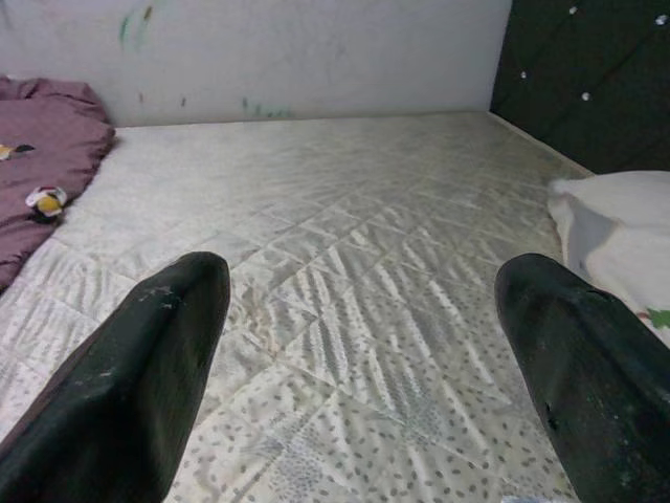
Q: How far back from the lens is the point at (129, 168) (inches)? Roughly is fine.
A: Its depth is about 39in.
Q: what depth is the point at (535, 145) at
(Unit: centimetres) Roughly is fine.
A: About 118cm.
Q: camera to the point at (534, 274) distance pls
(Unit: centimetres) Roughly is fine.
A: Around 9cm.
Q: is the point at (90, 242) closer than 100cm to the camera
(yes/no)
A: Yes.
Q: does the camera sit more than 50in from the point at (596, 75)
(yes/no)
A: No.
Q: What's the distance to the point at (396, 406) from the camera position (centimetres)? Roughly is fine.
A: Depth: 50cm.
